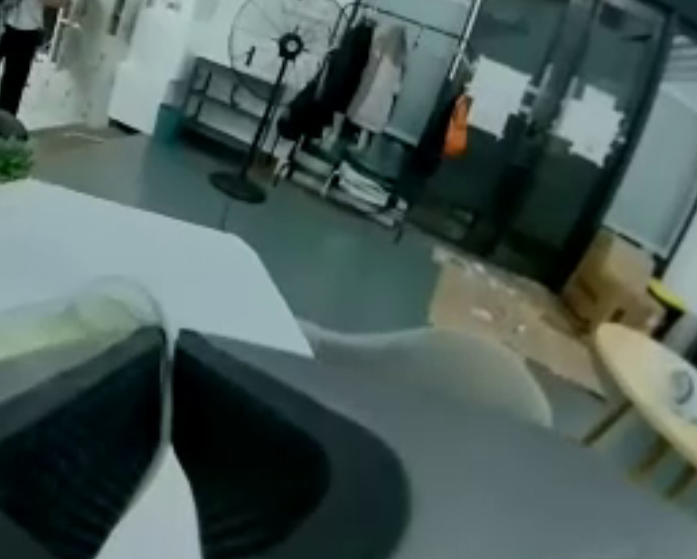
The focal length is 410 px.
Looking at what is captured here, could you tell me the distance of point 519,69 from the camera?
10.111 feet

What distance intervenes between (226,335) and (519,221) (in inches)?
139.39

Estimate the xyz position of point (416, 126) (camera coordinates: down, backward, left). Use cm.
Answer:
(-116.3, -327.8, -58.8)

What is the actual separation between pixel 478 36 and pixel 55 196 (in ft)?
11.153

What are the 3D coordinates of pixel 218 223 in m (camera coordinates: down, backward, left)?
(-0.287, -2.206, 0.698)

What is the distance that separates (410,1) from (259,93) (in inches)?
56.25

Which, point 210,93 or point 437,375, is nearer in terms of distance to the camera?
point 437,375

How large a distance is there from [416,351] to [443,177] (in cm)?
306.1

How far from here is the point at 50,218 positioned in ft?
1.312

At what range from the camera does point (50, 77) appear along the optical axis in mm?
2617

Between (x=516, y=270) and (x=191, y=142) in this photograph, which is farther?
(x=516, y=270)

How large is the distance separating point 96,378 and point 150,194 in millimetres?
2338

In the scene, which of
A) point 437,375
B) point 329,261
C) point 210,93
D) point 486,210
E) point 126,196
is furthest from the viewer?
point 486,210

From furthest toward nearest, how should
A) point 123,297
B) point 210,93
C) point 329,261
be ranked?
point 210,93 → point 329,261 → point 123,297

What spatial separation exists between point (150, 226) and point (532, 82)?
3.439m

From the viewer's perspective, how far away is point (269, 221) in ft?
8.277

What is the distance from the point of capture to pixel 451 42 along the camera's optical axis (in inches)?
117.66

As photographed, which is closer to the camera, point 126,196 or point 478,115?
point 126,196

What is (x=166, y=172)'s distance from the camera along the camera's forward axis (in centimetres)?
244.7

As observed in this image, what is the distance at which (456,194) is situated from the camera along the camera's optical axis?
11.557 feet

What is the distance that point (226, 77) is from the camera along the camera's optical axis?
2.887 meters

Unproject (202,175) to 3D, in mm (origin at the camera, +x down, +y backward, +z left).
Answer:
(-688, -2641, 969)

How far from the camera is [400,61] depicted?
284.9 cm
